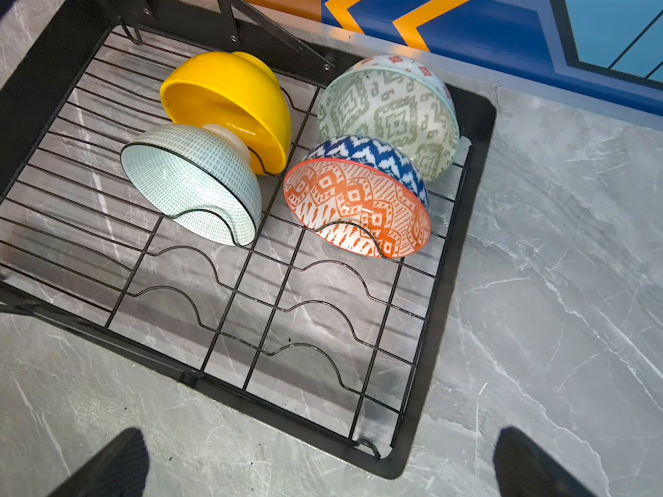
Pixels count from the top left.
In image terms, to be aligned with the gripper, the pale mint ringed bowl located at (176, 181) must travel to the right.
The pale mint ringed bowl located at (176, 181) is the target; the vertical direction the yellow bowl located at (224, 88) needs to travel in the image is down.
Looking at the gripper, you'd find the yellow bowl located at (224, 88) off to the left in this shot.
